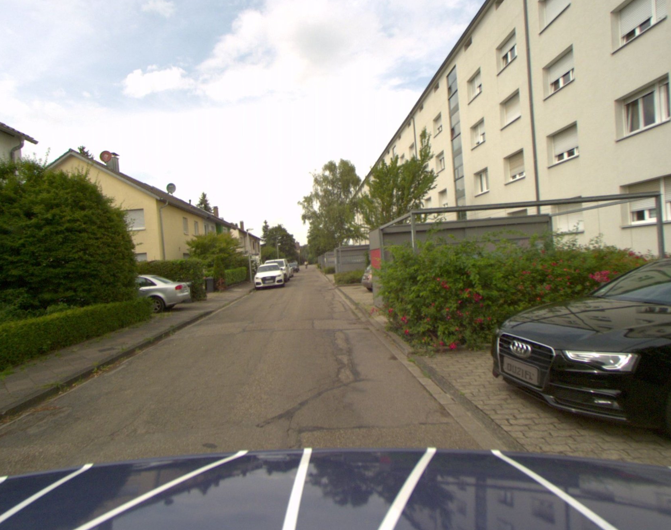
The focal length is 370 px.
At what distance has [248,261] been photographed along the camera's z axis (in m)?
30.0

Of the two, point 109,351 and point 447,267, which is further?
point 109,351

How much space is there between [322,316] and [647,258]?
32.6 ft

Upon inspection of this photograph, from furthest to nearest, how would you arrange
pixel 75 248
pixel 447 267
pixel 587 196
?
pixel 587 196 → pixel 75 248 → pixel 447 267

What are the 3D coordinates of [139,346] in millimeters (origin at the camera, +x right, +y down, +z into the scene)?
(-4330, 1800, 7684)

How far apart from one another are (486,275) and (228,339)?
5583 mm

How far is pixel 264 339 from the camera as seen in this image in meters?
7.96

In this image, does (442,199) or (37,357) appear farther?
(442,199)

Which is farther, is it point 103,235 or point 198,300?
point 198,300

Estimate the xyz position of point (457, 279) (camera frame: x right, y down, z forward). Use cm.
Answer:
(195, 24, 614)

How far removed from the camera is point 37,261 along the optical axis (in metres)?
7.37

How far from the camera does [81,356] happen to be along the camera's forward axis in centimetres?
709

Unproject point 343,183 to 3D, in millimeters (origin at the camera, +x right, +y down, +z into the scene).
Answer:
(805, -10995, 49809)

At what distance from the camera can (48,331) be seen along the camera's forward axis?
6.56 meters

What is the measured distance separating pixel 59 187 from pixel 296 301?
913 centimetres

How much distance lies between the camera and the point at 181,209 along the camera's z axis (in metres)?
24.9

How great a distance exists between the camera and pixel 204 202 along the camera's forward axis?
245 ft

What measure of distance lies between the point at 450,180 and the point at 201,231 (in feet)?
64.8

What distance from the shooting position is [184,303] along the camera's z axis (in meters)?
13.1

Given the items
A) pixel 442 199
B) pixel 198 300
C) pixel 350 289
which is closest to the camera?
pixel 198 300

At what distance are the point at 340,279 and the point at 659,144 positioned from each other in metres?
14.6

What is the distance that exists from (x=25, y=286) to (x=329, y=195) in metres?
46.4

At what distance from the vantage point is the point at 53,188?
821cm
